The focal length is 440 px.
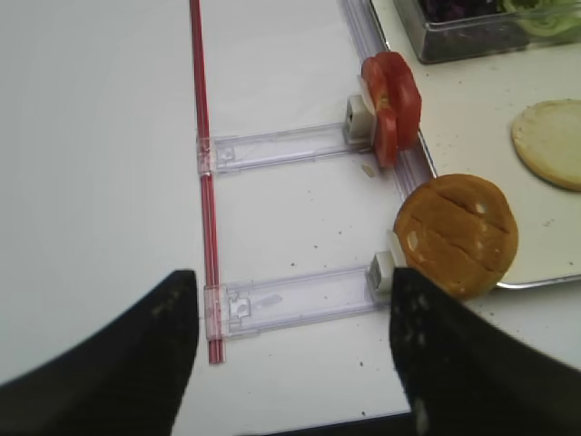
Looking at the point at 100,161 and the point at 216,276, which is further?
the point at 100,161

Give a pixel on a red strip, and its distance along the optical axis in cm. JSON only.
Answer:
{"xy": [201, 145], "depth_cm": 40.2}

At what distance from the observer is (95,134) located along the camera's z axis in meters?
0.41

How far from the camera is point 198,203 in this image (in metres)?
0.37

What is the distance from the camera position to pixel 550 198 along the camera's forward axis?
1.173ft

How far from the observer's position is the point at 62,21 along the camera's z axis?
0.49m

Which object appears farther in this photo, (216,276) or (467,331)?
(216,276)

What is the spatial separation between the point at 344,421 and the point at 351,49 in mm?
338

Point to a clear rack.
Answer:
(296, 302)

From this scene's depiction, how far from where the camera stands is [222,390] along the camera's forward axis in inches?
11.82

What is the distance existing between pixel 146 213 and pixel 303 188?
132 millimetres

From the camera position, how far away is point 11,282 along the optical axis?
0.34 metres

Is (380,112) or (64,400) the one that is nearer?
(64,400)

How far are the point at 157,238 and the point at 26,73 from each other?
24.8 centimetres

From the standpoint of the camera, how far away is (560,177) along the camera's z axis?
1.161 ft

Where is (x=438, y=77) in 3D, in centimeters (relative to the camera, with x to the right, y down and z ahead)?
(14.0, -11.3, 42.6)

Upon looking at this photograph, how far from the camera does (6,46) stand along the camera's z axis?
47.8 cm

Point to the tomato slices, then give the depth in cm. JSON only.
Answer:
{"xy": [392, 106], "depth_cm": 34.1}

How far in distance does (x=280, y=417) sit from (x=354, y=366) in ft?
0.19

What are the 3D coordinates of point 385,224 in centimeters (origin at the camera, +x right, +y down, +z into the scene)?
(7.5, 2.2, 35.5)
